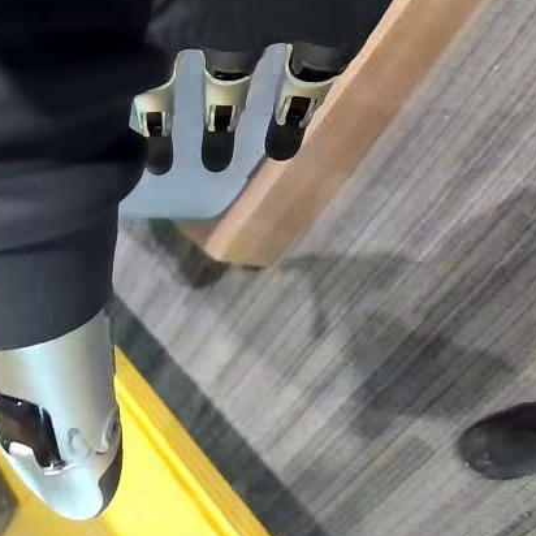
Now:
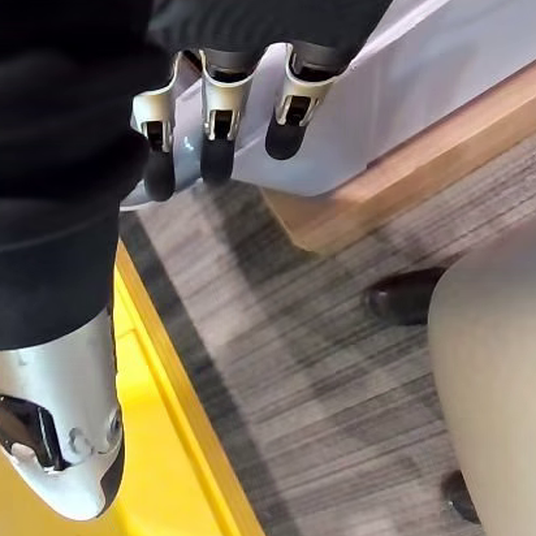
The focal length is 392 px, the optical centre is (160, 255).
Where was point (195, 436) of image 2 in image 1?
[186, 468]
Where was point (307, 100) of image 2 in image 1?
on the gripper
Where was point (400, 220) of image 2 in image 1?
[320, 215]
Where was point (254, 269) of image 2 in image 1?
[218, 300]
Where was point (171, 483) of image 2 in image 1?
[175, 524]
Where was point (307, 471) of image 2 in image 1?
[330, 485]
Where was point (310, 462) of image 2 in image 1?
[329, 474]
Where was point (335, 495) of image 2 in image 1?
[364, 501]
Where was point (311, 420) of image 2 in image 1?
[315, 429]
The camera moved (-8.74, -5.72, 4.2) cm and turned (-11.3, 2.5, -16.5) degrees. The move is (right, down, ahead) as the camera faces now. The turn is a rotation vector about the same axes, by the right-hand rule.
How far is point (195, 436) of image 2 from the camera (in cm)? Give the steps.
Match in image 1: (186, 468)
Lens distortion: small
Without the rotation = (186, 468) rotated by (11.3, -2.5, 16.5) degrees = (121, 374)
Parallax in x = 121 - 195 = -74 px
Pixels from centre = 121 - 160 = -39 px
Depth = (focal length · move right - pixels from centre · move ahead) / parallax = (392 · (-8.74) - (-39) · 4.2) / (-74) = (-3426.08 - (-163.8)) / (-74) = -3262.28 / (-74) = 44.1 cm
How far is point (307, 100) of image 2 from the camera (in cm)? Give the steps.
Match in image 1: it moves with the camera, so can't triangulate
Estimated depth ≈ 13.3 cm
